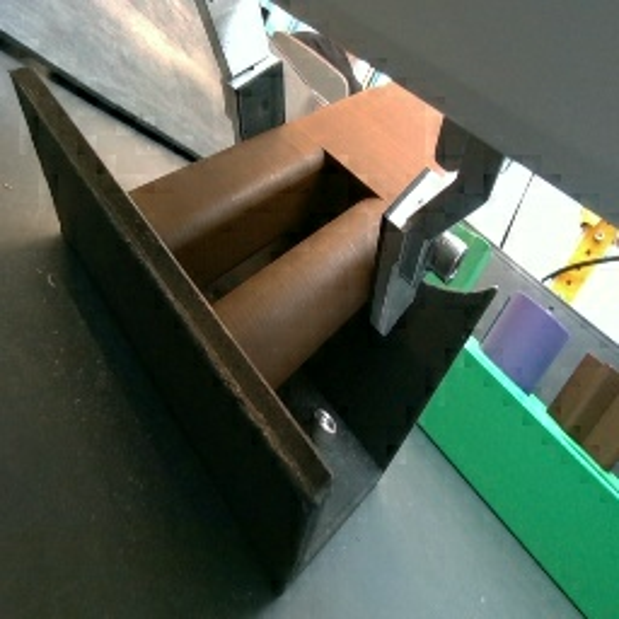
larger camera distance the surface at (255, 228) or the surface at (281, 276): The surface at (255, 228)
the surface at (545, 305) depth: 507mm
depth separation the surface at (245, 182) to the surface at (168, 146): 237mm
